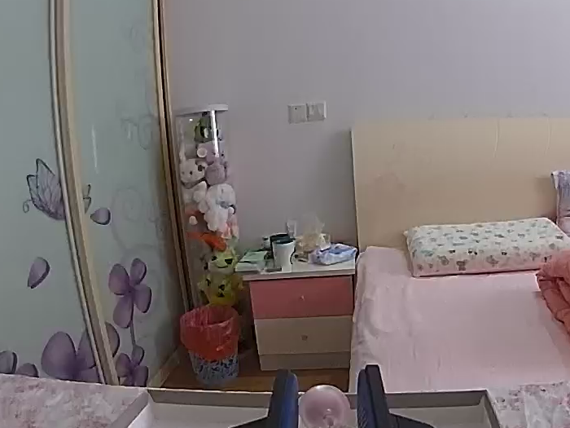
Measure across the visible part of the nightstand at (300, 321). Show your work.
Physical span ≈ 47.0 cm
Edges: (298, 260), (302, 367)
Span in pixels = √((302 − 298)² + (367 − 260)²) = 107 px
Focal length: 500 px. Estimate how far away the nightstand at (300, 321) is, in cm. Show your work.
Distance = focal length × physical span / span in pixels = 500 × 47.0 / 107 = 219.6 cm
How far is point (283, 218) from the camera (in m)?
2.40
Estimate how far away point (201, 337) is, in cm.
205.8
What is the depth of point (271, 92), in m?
2.28
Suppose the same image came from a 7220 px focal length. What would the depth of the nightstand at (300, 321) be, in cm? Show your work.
Distance = focal length × physical span / span in pixels = 7220 × 47.0 / 107 = 3171.4 cm
